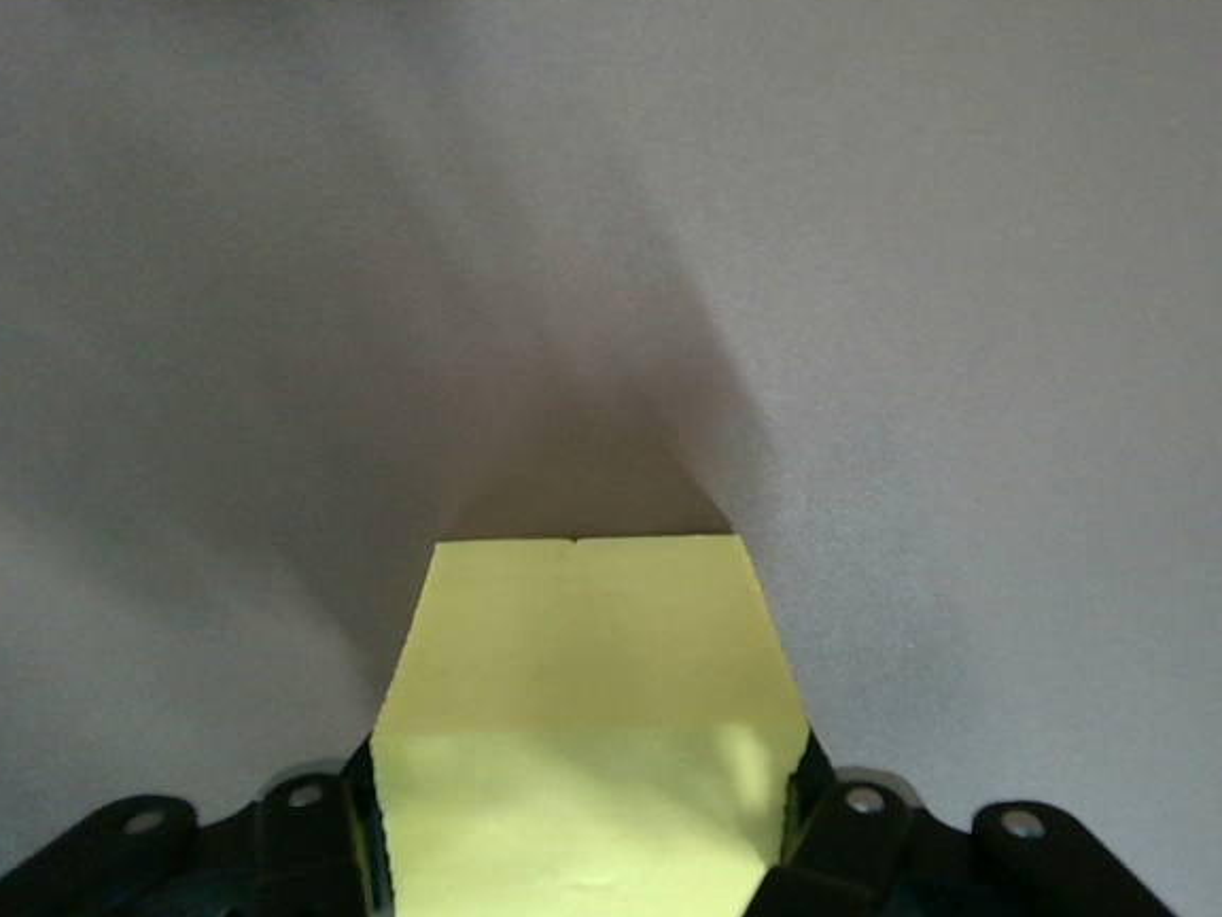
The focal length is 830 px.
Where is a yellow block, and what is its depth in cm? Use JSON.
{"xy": [590, 735], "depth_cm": 10.9}
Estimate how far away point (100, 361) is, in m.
0.146
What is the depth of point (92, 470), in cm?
15.2
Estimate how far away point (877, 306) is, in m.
0.161
